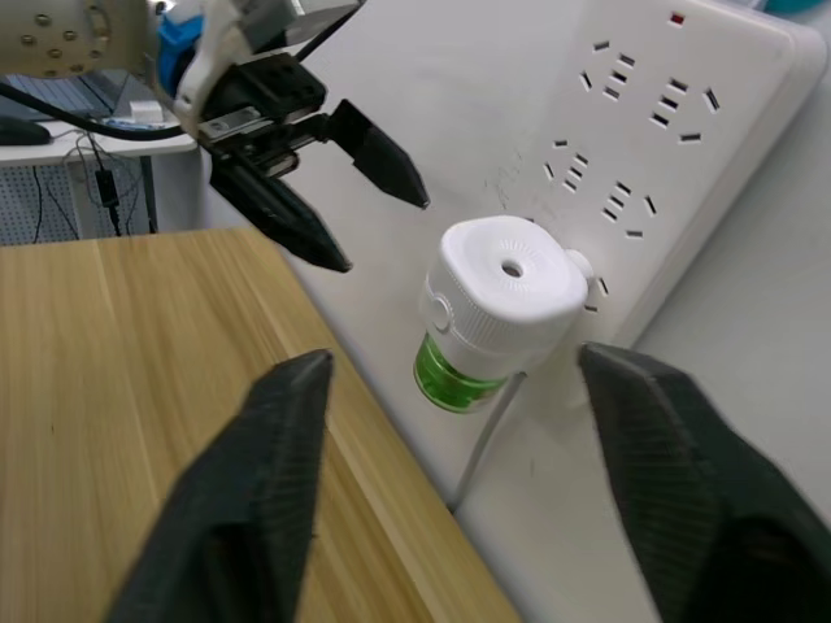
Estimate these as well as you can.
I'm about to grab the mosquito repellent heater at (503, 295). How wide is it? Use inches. Roughly 2.3 inches.
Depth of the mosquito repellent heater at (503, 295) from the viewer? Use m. Close to 0.185 metres.
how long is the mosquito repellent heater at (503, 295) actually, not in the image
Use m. About 0.088 metres.
